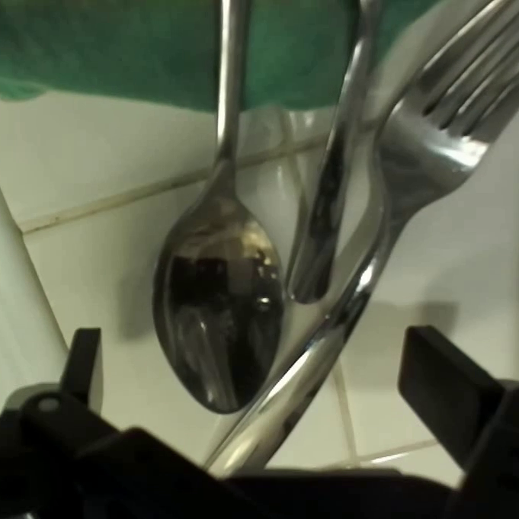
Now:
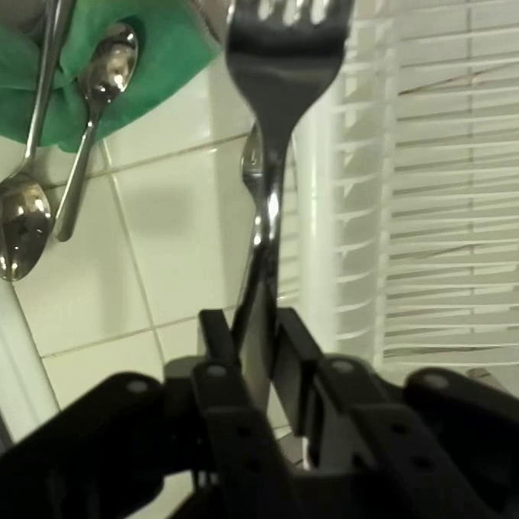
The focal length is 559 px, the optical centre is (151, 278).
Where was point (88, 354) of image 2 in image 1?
hidden
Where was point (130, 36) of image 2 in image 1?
out of view
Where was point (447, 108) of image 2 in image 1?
out of view
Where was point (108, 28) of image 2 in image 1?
out of view
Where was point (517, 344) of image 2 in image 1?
out of view
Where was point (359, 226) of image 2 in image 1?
out of view
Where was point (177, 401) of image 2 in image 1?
on the gripper
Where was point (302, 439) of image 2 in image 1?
on the gripper
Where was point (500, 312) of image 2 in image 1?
out of view
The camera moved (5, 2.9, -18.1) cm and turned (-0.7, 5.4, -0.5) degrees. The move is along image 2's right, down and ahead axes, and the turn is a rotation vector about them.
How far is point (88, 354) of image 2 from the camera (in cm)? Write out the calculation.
Same point in image 1: hidden, so can't triangulate
Estimated depth ≈ 38.8 cm
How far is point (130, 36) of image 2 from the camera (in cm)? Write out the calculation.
Same point in image 1: out of view, so can't triangulate
Estimated depth ≈ 29.4 cm
